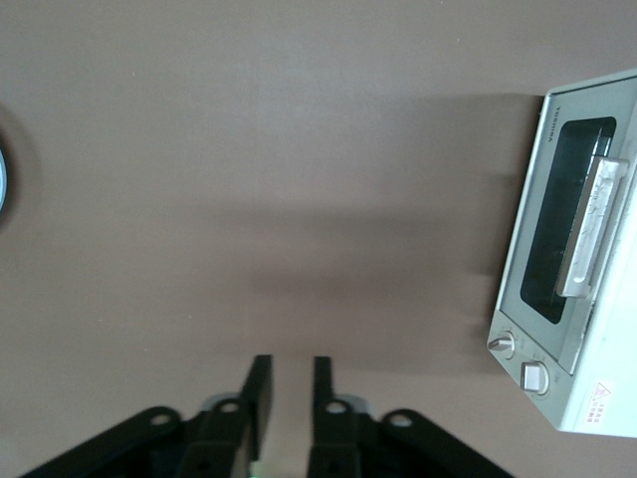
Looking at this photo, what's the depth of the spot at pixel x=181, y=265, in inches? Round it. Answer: 22 in
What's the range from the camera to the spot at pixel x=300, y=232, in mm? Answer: 543 mm
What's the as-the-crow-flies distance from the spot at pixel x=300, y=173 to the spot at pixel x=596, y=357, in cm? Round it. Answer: 39 cm
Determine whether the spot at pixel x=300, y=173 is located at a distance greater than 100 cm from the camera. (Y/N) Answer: N
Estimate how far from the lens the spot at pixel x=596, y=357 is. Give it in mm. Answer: 372 mm
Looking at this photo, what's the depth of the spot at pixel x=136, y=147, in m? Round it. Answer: 0.51 m
